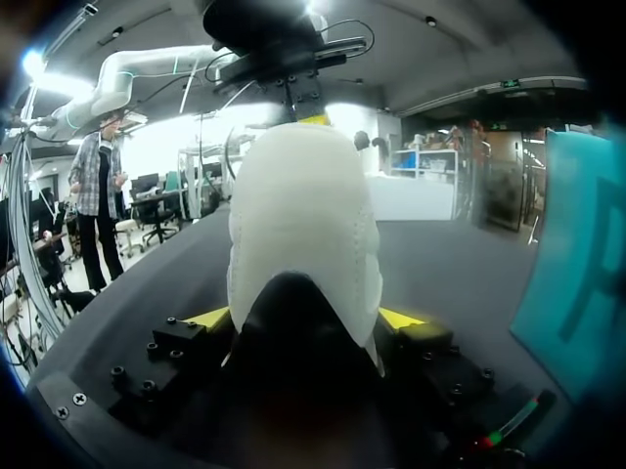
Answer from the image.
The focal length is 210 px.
The range from the camera to the spot at (164, 285) is 18.0 cm.
Measured from the camera, the spot at (323, 274) is 8.0 cm away.
The nearer to the camera, of the spot at (199, 92) and the spot at (257, 258), is the spot at (257, 258).
From the look of it, the spot at (172, 258) is 25.1 cm from the camera.
From the lens, the spot at (469, 248) is about 26.4 cm away.
The vector from the spot at (172, 258) to the spot at (323, 274) has a length of 26.2 cm.
The z-distance from the camera to the spot at (330, 268) is 8.0 cm.
Between the spot at (330, 268) and the spot at (199, 92), the distance is 486.4 cm.
